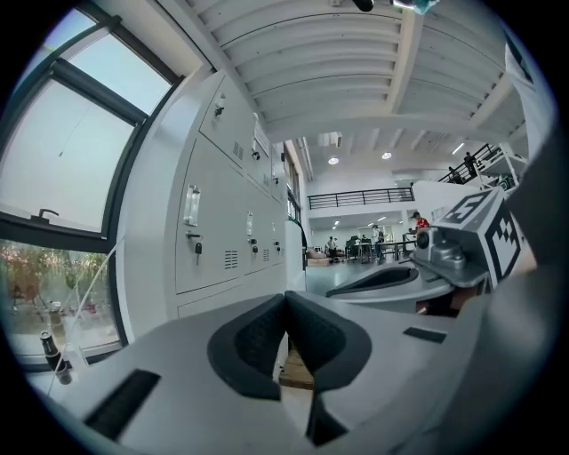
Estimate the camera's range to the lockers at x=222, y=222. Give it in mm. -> 416
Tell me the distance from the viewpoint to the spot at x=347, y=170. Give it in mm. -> 5577
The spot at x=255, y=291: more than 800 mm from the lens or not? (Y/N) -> N
